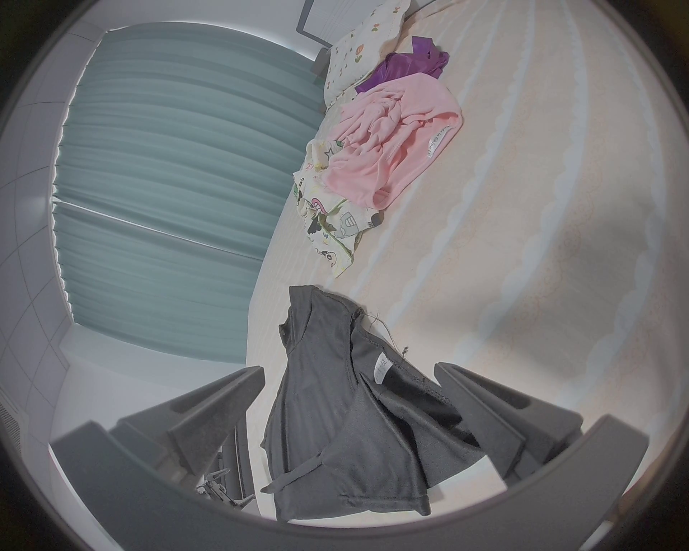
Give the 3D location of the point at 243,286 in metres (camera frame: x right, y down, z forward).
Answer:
(-1.014, 0.112, 1.739)

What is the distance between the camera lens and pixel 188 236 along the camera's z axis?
4.179ft

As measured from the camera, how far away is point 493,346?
0.104 metres

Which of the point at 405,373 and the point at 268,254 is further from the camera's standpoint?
the point at 268,254

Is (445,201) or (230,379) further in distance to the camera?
(445,201)

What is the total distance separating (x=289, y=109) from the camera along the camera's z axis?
1.085 meters

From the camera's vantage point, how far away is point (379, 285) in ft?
0.727

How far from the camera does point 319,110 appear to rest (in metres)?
1.163

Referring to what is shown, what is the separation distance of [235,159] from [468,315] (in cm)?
163.6

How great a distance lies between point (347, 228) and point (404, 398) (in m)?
0.217

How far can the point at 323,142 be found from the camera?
0.302 m

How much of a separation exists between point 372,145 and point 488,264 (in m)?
0.227

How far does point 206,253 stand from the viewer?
142.6cm

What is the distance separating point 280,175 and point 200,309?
62.24 inches

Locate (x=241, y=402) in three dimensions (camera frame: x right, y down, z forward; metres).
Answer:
(-0.045, 0.056, 0.066)

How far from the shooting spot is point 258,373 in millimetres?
85

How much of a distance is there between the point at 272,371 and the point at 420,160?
23.81 inches

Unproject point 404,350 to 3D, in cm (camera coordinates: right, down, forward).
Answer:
(5.7, 7.1, 16.6)

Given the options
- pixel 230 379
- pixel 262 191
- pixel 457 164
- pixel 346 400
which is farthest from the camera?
pixel 262 191

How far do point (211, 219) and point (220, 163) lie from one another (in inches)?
17.72

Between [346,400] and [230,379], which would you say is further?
[346,400]

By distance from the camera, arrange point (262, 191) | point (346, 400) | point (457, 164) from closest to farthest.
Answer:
point (457, 164) < point (346, 400) < point (262, 191)

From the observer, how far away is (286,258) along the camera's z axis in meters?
0.644
